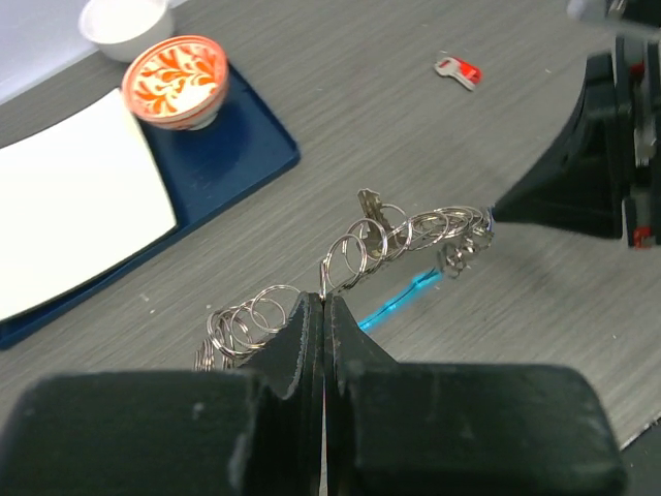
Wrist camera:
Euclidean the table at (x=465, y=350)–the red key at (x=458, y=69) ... 30.2 cm
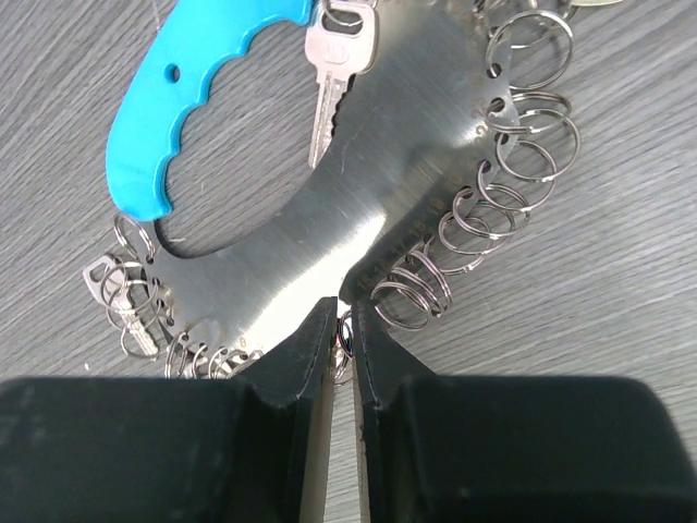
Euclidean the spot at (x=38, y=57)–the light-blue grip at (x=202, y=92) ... 7.7 cm
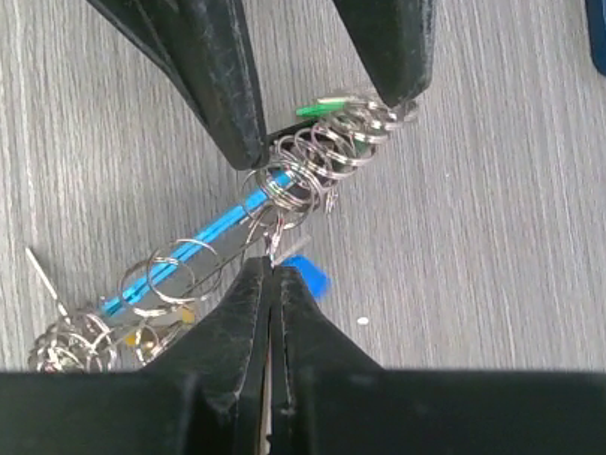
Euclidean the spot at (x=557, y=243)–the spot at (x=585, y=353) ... 6.9 cm
